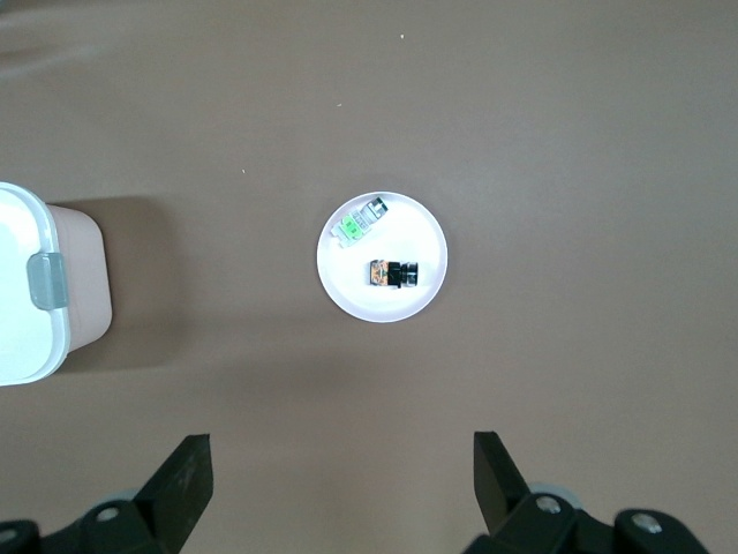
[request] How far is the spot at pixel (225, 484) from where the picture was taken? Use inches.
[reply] 27.1 in.
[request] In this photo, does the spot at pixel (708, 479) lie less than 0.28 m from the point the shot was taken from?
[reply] No.
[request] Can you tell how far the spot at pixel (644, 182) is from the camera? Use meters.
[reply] 0.624 m.
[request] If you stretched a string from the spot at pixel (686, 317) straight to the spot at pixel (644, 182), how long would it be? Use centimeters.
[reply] 20.5 cm.
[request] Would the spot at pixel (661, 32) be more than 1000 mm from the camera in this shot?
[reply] No.
